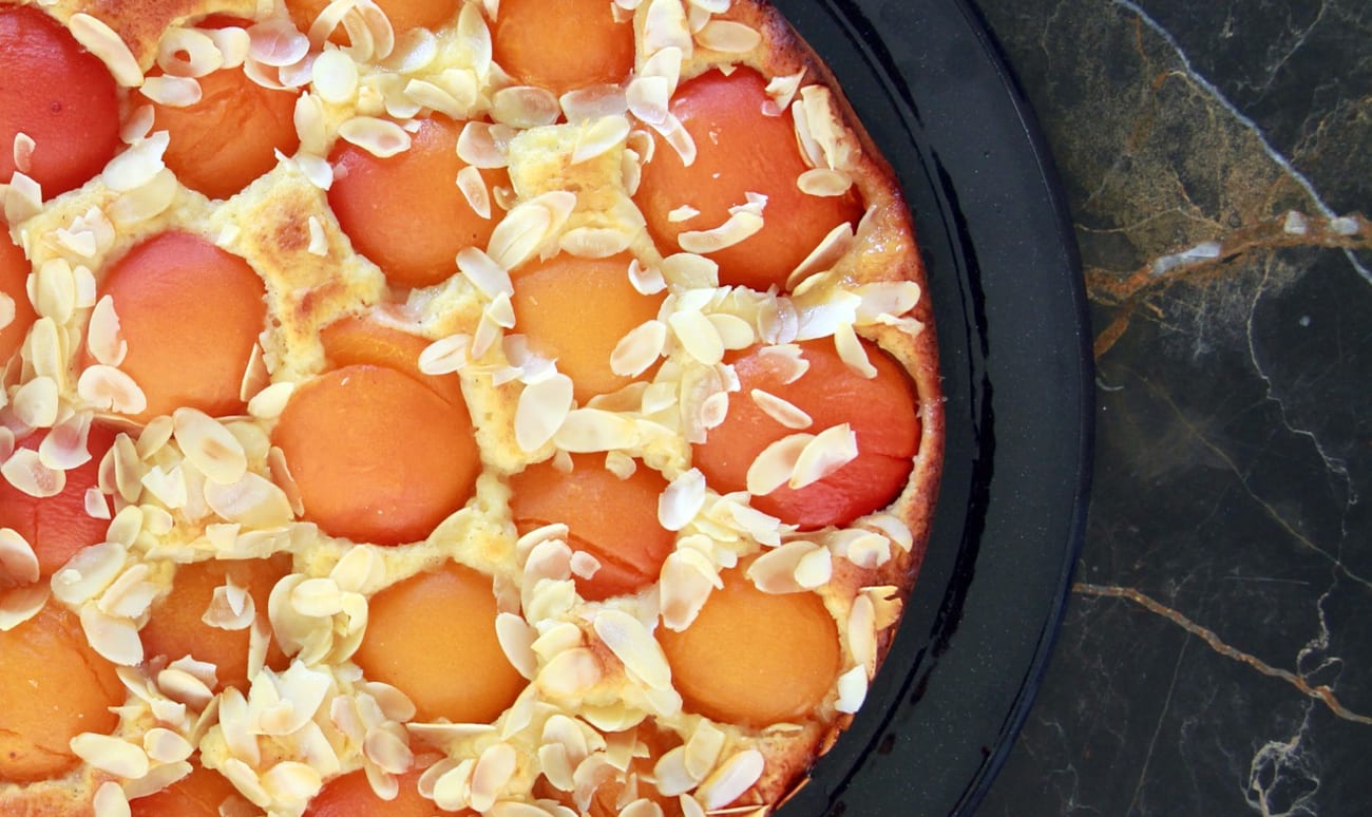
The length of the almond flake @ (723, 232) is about 18 mm.
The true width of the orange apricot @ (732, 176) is 45 mm.
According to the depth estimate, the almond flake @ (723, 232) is 365 mm from the camera.
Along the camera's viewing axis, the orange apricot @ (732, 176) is 366 mm out.
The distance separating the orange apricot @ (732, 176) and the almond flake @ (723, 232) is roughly 12 mm.
